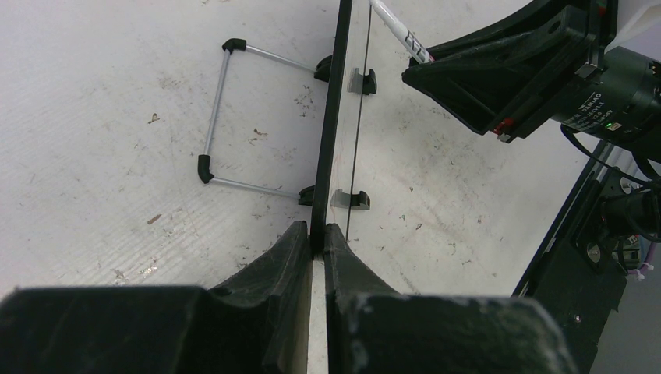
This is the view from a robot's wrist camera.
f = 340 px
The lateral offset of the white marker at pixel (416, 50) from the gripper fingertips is 7.1 centimeters right.
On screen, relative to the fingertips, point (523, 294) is lower.
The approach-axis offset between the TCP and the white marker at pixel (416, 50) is 16.8 centimeters.
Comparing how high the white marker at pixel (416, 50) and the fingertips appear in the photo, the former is higher.
